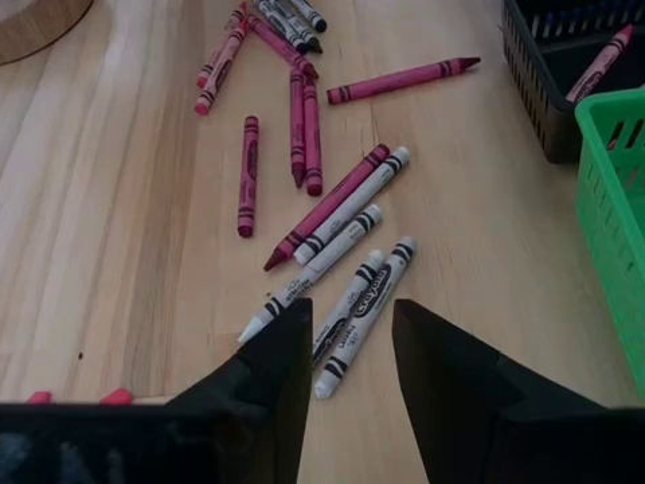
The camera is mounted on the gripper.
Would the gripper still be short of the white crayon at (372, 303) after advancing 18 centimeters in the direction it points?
No.
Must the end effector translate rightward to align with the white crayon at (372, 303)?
Yes.
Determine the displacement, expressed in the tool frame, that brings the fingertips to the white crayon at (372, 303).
1.4 centimeters to the right, 3.4 centimeters down, 7.6 centimeters forward.
